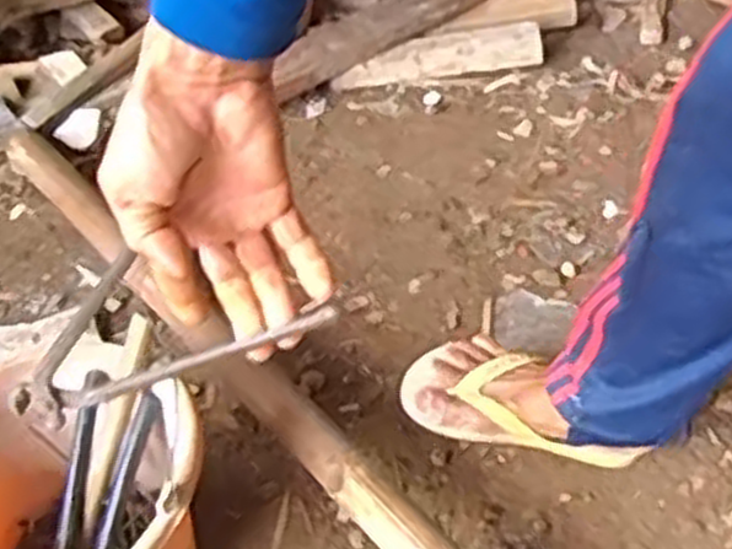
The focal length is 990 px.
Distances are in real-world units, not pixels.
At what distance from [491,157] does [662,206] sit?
59.0 centimetres

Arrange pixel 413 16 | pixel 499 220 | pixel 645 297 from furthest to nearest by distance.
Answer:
pixel 413 16, pixel 499 220, pixel 645 297

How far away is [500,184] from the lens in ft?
4.075

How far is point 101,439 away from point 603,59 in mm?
902

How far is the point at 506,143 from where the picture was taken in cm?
129.3

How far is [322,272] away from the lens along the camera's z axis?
0.534 meters

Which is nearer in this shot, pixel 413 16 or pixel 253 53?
pixel 253 53

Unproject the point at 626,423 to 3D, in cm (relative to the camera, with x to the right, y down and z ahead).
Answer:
(23.3, 13.3, 87.8)

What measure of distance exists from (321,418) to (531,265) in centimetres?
37.9

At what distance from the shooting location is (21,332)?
1.134 meters

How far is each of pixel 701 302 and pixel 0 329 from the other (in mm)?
780

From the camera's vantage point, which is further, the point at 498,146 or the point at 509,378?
the point at 498,146

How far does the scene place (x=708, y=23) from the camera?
1.422 meters

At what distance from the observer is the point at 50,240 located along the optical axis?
1274mm

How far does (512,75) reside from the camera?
4.520 ft

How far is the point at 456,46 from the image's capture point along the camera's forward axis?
136.6 cm

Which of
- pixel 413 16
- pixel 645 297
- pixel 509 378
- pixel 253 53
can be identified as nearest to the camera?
pixel 253 53

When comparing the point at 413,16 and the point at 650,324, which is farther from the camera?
the point at 413,16

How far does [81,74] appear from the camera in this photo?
1.431 m

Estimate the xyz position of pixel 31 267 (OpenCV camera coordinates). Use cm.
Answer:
(-42.2, -0.9, 124.2)

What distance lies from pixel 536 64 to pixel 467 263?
1.201 feet

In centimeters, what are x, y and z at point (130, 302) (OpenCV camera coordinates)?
(-28.1, 3.4, 117.5)

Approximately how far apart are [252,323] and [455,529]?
1.515 feet
